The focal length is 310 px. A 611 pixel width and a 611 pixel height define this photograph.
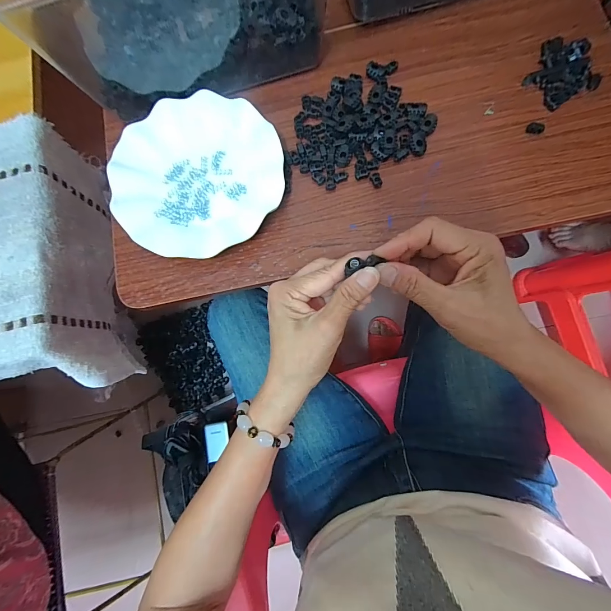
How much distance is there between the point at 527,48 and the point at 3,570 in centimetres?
86.8

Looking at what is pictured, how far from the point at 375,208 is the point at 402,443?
0.295 meters

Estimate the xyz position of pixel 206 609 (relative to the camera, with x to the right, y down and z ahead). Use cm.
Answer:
(-8.2, 25.0, 25.8)

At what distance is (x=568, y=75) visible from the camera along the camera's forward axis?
12.92 inches

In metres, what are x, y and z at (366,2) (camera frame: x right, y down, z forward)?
(0.065, -0.326, 0.337)

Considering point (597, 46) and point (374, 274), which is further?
point (597, 46)

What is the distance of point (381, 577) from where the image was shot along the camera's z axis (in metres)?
0.225

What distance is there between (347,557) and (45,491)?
49.0 centimetres

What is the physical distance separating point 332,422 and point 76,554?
672 mm

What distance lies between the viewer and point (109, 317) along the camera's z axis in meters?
0.501

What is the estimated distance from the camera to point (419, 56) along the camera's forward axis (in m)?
0.357

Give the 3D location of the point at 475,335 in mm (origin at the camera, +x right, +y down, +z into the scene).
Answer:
(124, 22, 229)

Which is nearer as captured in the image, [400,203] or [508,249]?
[400,203]

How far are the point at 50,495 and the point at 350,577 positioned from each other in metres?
0.497

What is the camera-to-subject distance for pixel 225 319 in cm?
46.5

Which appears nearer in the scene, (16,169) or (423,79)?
(423,79)

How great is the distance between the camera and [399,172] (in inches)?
13.19

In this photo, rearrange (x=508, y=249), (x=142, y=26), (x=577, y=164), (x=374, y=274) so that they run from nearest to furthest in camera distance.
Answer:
1. (x=374, y=274)
2. (x=577, y=164)
3. (x=142, y=26)
4. (x=508, y=249)

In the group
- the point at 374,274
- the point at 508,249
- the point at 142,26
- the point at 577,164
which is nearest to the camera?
the point at 374,274

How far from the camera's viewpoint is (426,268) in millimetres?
273

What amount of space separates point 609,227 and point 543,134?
0.485 m

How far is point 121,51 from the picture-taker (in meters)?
0.372

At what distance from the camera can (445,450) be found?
15.33 inches
